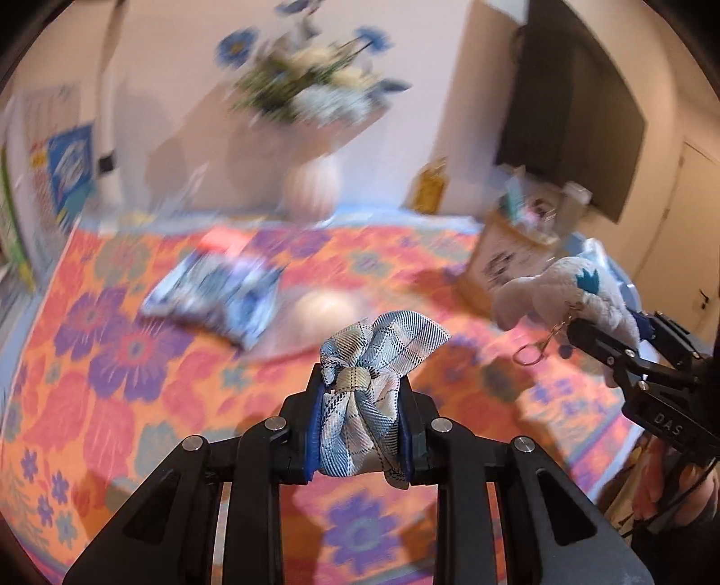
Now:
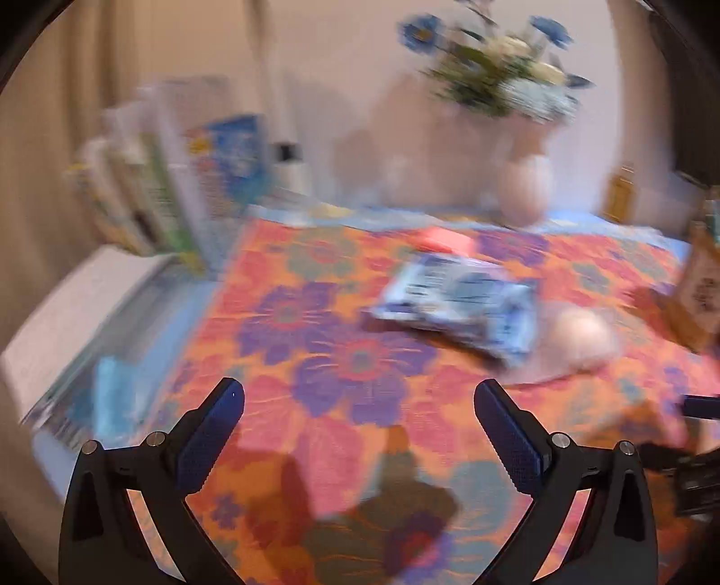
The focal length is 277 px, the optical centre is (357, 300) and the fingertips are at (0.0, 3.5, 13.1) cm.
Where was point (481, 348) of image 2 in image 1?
[224, 332]
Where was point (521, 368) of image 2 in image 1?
[260, 347]
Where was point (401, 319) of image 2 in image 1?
[159, 312]
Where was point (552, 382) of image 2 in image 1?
[297, 359]
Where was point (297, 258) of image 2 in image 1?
[103, 265]
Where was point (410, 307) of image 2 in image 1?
[167, 301]
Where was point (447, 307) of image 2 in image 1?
[192, 299]
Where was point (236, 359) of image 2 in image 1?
[53, 358]
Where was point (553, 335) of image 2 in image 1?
[290, 315]
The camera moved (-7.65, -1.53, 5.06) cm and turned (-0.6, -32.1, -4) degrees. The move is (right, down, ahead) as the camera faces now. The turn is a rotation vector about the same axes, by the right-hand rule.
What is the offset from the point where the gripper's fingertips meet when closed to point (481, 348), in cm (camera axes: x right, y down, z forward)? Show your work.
Match in image 1: (224, 332)
Lens distortion: too large to triangulate
Estimated depth ≈ 19.1 cm
Right of the camera ≈ 9.3 cm
Down from the camera ≈ 3.6 cm
From the fingertips = (right, down, depth) - fingertips = (9.3, 3.6, 19.1) - (0.0, 3.5, 13.1) = (9.3, 0.1, 6.0) cm
Between the fingers? no
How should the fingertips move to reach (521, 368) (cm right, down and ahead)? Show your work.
Match in image 1: (260, 347)
Lens distortion: too large to triangulate
Estimated depth ≈ 17.4 cm
Right of the camera ≈ 12.1 cm
Down from the camera ≈ 5.0 cm
From the fingertips = (right, down, depth) - fingertips = (12.1, 5.0, 17.4) - (0.0, 3.5, 13.1) = (12.1, 1.5, 4.3) cm
Between the fingers? no
